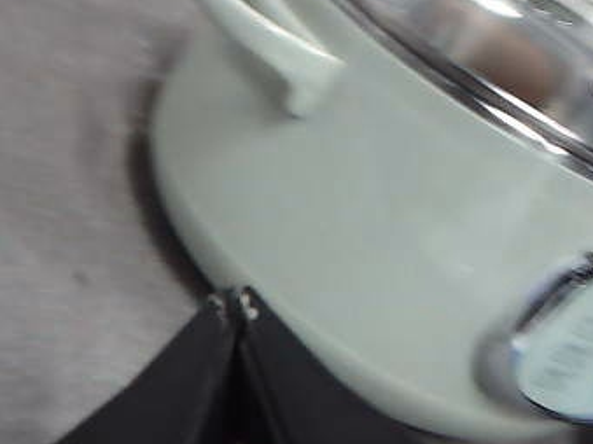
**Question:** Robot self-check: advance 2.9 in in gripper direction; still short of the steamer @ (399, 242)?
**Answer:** yes

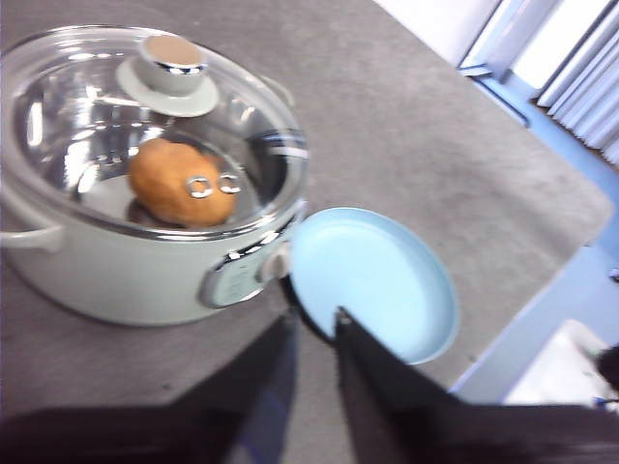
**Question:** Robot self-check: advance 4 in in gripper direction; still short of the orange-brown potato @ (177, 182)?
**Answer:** yes

